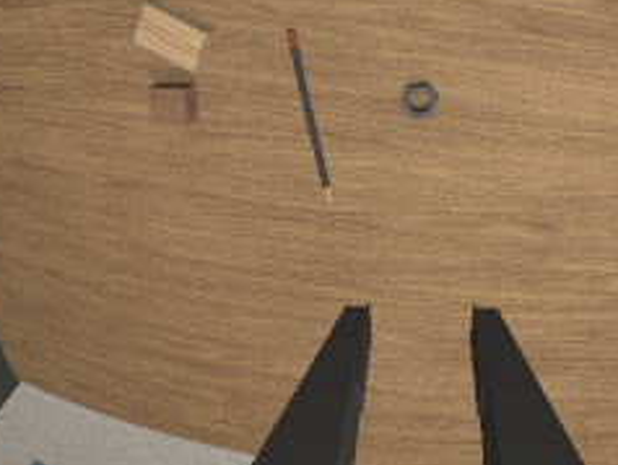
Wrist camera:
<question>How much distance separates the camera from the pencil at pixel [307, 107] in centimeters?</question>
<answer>Roughly 38 cm.</answer>
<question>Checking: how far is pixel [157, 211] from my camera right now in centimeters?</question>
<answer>Roughly 47 cm.</answer>
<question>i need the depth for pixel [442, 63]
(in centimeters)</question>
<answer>Roughly 34 cm.</answer>
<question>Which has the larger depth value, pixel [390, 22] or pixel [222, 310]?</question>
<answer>Pixel [222, 310].</answer>
